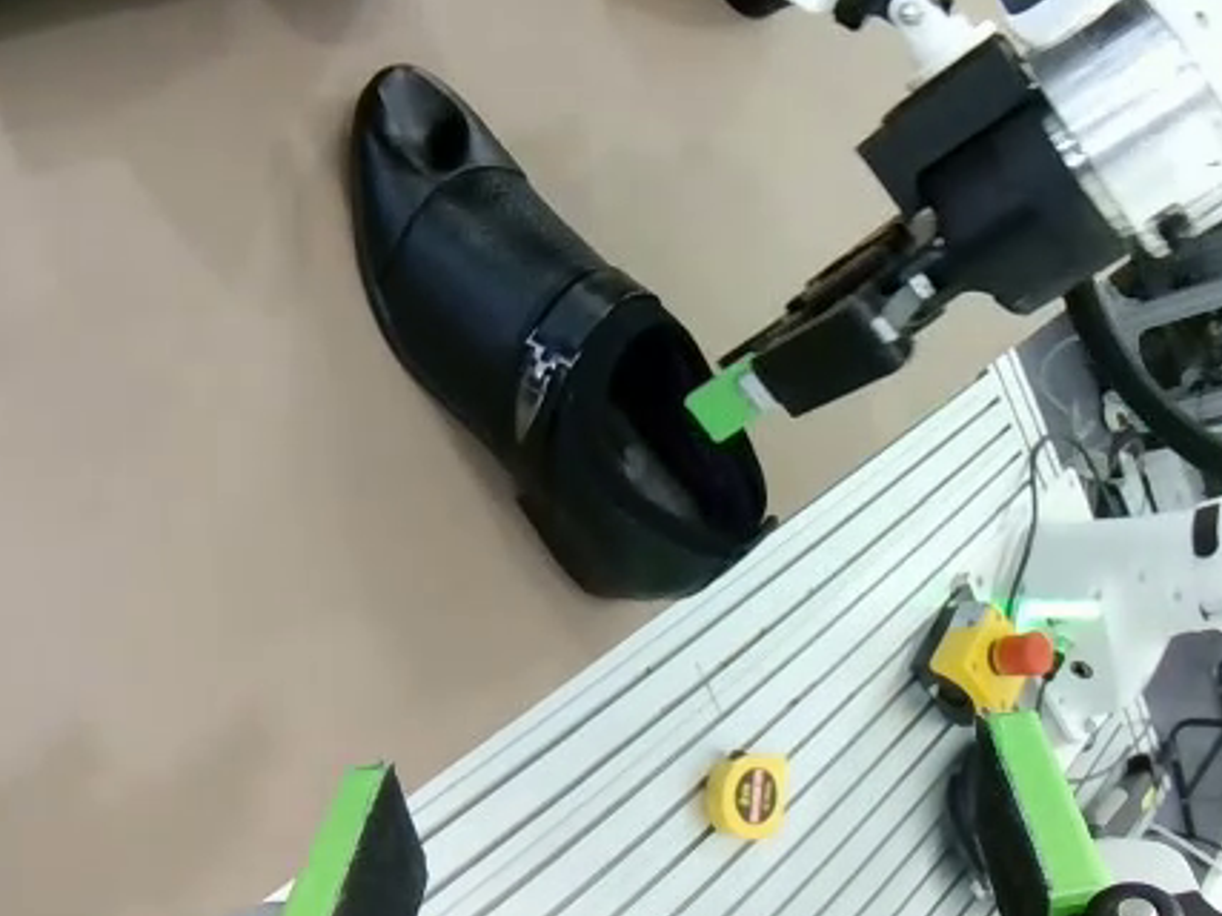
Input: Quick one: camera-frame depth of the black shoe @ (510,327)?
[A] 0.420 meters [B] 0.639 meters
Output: A
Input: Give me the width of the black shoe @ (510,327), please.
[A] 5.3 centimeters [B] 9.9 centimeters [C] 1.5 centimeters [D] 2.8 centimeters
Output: B
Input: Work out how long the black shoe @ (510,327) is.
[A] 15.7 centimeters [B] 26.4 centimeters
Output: B
